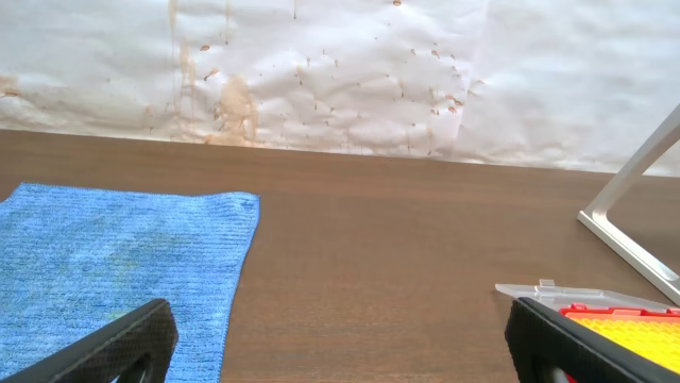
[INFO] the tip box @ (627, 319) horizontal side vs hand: right
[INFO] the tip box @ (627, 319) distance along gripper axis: 5in
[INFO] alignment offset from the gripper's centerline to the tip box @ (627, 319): right by 8in; down by 5in
